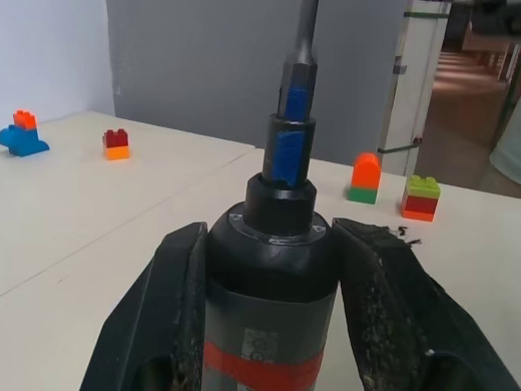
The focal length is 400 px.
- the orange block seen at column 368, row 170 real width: 3.1 cm
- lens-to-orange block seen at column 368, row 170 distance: 46.7 cm
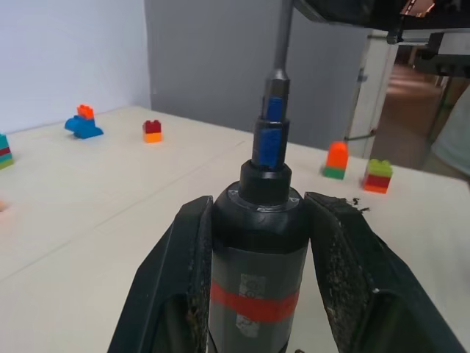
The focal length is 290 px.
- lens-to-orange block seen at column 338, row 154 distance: 46.1 cm
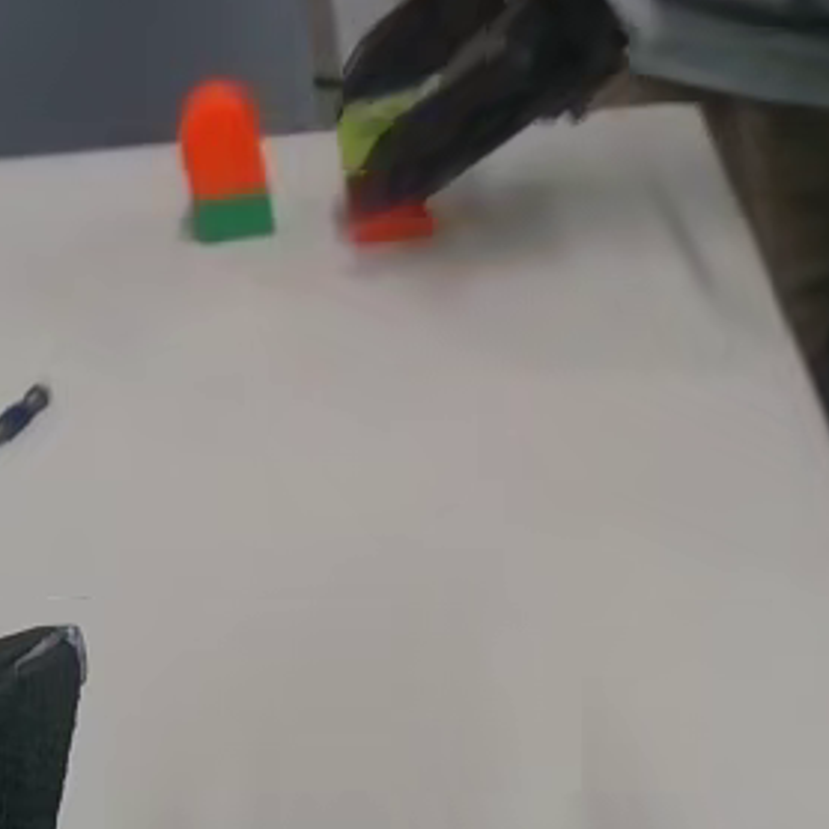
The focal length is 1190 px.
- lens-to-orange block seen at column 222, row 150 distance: 45.2 cm
